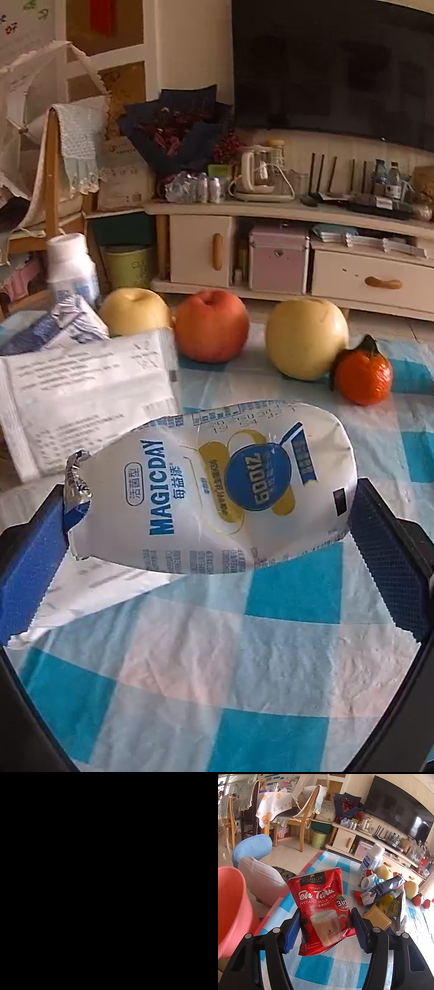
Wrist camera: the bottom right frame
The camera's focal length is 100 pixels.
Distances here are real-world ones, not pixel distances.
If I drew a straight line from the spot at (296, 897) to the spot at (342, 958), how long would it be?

0.143 m

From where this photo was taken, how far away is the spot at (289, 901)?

0.211 m

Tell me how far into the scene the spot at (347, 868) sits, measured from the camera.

0.390 m

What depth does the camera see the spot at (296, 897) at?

0.119 m

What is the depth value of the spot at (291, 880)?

0.127 m

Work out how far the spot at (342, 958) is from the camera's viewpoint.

0.151 m

